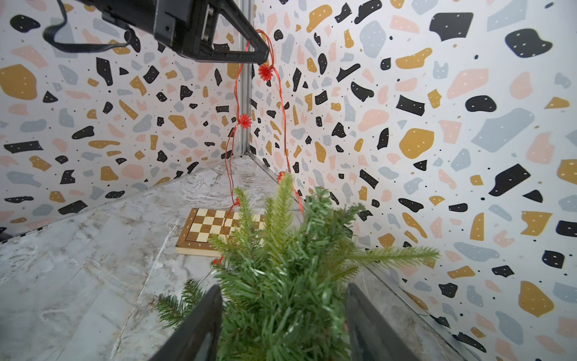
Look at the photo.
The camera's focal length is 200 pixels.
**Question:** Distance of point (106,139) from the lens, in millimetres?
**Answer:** 566 millimetres from the camera.

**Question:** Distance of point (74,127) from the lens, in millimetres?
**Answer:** 511 millimetres from the camera.

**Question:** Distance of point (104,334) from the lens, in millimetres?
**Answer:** 380 millimetres from the camera.

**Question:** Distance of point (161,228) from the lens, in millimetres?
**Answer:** 555 millimetres from the camera.

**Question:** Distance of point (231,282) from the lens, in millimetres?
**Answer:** 211 millimetres from the camera.

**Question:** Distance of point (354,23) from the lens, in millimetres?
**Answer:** 430 millimetres from the camera.

